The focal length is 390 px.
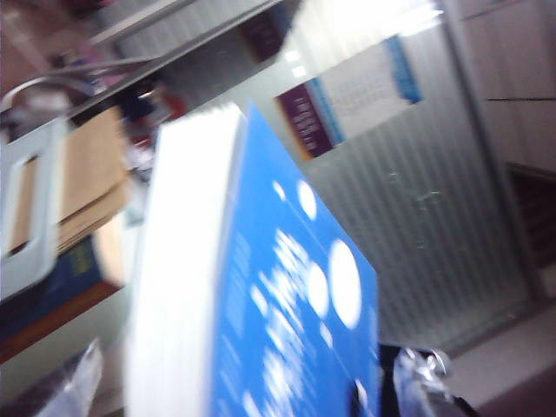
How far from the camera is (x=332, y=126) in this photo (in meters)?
1.332

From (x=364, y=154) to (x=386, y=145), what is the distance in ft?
0.272

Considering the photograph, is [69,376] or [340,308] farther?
[340,308]

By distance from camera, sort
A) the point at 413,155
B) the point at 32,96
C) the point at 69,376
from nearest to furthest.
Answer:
the point at 69,376 < the point at 32,96 < the point at 413,155

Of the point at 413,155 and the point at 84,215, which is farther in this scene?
the point at 413,155

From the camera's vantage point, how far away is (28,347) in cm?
31.4

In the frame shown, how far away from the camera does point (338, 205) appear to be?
1.366 meters

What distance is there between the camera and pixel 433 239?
1480mm

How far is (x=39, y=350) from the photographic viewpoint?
12.63 inches

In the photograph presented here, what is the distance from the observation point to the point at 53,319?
0.305 metres

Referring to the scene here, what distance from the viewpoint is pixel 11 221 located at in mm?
344

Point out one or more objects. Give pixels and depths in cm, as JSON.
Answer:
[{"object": "bookshelf", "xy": [17, 174], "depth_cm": 39.2}]

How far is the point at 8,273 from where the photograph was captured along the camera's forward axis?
0.305 meters

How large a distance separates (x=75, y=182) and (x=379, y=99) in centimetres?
116.7

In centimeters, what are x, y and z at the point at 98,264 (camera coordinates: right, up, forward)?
(-14.5, -4.3, 30.7)

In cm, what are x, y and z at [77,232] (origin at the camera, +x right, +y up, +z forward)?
(-16.5, -1.8, 31.6)

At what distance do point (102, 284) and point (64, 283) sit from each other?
1.12 inches

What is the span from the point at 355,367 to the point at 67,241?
0.242 meters
